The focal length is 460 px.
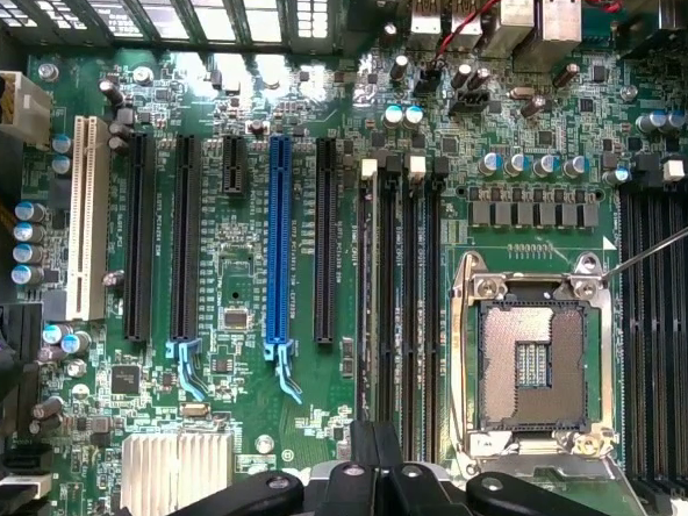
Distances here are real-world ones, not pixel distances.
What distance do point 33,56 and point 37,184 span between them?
0.193ft

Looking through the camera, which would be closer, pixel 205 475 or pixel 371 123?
pixel 205 475

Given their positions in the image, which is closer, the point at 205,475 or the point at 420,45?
the point at 205,475

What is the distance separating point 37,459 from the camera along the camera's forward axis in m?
0.187

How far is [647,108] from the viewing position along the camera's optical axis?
222 millimetres

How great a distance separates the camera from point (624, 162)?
22.0 cm

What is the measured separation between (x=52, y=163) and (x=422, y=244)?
0.166 metres

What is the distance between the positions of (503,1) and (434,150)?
0.066m

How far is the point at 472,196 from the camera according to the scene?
21.3 cm

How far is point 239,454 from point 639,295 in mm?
197

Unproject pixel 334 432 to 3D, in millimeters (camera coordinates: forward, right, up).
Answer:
(203, -4, -78)

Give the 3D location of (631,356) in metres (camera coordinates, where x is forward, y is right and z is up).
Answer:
(0.210, 0.133, -0.045)

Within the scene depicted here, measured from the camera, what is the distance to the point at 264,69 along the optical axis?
0.212 metres

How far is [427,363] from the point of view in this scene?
8.09 inches

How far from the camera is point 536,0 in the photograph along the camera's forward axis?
0.634 ft

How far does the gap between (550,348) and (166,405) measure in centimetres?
17.5

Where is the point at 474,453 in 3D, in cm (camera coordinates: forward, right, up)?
(20.2, 5.8, -8.7)

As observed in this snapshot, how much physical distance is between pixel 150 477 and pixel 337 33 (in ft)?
0.677

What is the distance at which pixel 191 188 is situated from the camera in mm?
201

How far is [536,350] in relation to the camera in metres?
0.210
